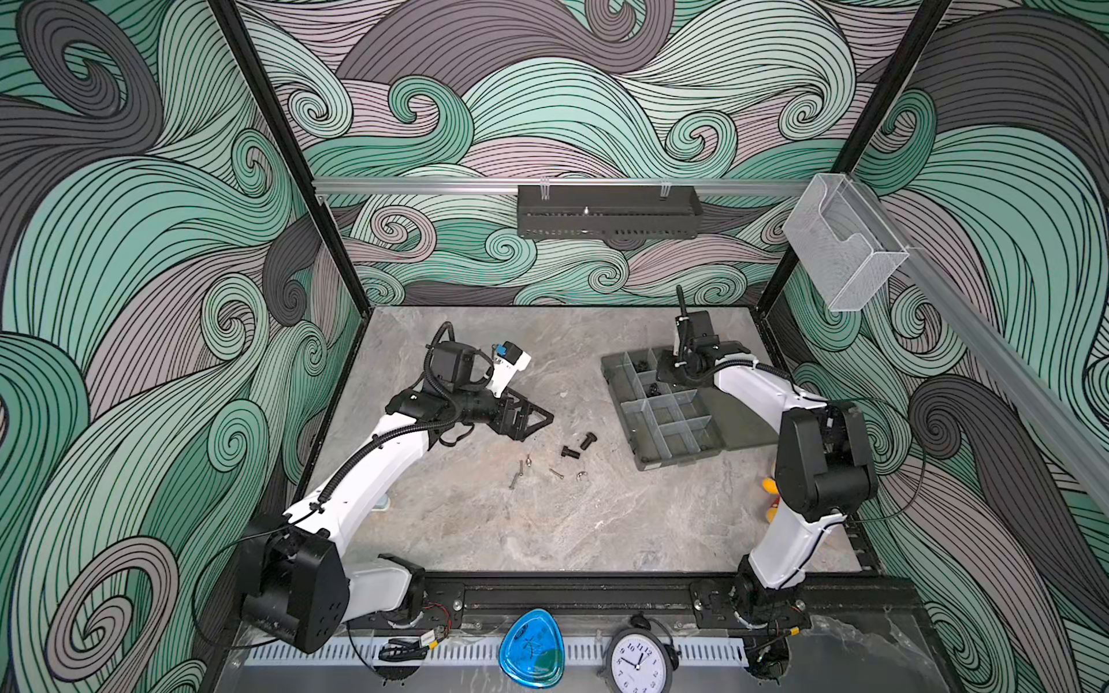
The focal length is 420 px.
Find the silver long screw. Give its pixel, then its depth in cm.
(521, 462), 93.2 cm
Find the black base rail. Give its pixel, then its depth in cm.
(579, 604), 76.1 cm
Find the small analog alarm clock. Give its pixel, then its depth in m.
(642, 657), 0.680 m
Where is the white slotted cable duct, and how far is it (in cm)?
(583, 653), 71.1 cm
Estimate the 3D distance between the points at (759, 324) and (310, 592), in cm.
123.8
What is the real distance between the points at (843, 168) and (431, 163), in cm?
91.1
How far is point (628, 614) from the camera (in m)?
0.744
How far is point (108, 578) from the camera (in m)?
0.544
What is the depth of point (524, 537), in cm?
83.2
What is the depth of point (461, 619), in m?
0.732
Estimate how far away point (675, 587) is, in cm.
78.3
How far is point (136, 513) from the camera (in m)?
0.582
